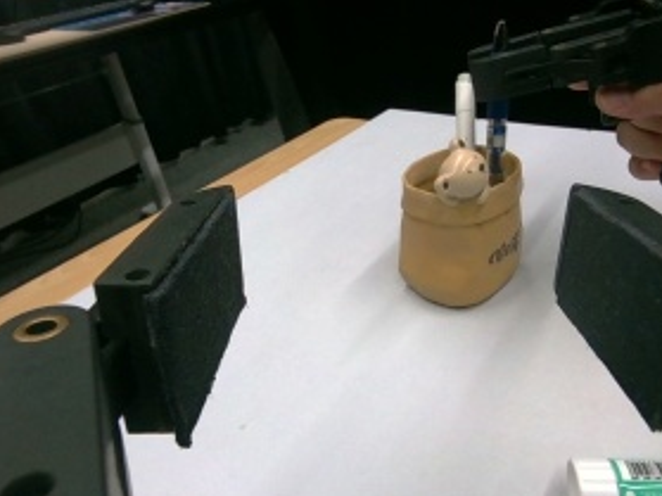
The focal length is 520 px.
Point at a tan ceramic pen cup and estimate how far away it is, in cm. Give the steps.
Position in the image: (461, 238)
Edges: (402, 227), (521, 231)
Size in the image = sqrt((521 - 402)**2 + (231 - 227)**2) = 119 px
Physical size ~ 7.4 cm
Distance = focal length * physical size / size in the image = 520 * 7.4 / 119 = 32.3 cm
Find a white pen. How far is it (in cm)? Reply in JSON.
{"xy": [463, 86], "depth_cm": 29.7}
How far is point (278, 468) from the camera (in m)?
0.25
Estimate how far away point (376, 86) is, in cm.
134.9
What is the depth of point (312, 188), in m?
0.51
